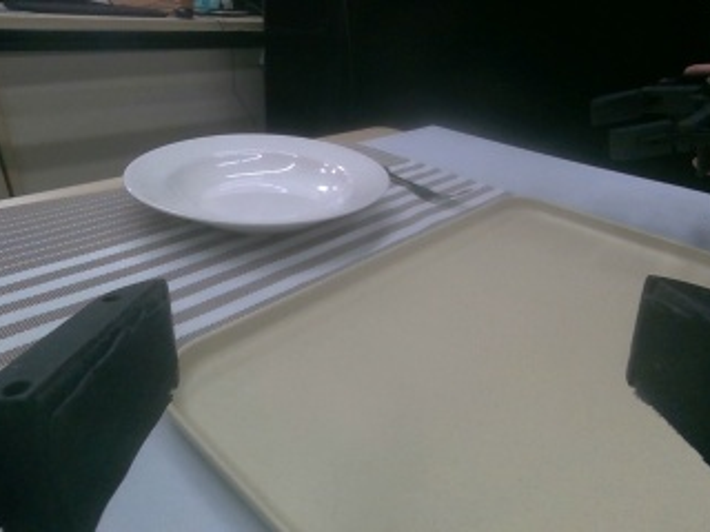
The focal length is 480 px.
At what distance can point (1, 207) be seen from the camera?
0.387 m

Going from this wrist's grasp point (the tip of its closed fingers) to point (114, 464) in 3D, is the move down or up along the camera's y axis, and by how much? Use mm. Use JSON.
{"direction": "down", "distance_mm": 22}

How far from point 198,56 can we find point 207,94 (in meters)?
0.126

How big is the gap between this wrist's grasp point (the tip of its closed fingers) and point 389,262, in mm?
225

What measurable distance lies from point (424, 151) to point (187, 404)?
0.474m

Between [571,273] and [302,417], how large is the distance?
0.236m

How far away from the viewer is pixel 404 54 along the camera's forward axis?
1241 millimetres

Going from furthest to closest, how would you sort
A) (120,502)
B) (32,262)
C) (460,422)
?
(32,262), (460,422), (120,502)

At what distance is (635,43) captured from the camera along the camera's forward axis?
0.742 m

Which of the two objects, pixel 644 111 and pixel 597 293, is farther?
pixel 644 111

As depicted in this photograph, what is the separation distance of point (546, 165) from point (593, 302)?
328 mm

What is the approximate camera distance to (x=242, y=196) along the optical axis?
16.67 inches

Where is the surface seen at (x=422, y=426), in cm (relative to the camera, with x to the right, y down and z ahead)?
(3.0, 7.2, 21.6)

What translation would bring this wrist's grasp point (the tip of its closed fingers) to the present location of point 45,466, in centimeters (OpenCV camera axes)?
(-4.6, 1.6, -5.7)

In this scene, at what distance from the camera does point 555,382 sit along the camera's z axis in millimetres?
250

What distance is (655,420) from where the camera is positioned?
9.11 inches

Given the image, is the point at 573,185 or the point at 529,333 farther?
the point at 573,185

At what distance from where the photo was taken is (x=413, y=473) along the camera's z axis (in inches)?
7.68

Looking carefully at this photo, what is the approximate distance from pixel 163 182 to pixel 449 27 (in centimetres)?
90.3

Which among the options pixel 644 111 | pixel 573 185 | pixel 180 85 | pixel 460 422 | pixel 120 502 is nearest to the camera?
pixel 120 502

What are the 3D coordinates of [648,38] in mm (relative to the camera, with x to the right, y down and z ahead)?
(446, -345, 726)

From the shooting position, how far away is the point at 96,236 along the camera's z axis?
1.162ft

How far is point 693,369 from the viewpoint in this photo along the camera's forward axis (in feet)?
0.248

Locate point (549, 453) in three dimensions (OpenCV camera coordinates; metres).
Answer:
(0.085, 0.082, 0.209)

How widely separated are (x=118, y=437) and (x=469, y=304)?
0.259 m

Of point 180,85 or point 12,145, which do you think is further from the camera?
point 180,85

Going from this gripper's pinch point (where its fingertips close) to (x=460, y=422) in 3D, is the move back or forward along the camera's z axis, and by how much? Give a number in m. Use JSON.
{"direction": "forward", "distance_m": 0.107}
